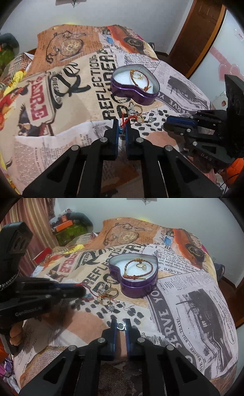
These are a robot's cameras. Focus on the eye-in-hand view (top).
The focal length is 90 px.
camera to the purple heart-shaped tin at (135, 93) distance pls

6.7 inches.

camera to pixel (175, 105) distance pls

7.7 inches.

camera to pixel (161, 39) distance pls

61.0 inches.

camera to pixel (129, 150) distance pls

2.9 inches.

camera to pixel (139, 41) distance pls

23.0 inches.

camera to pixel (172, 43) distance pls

64.8 inches.

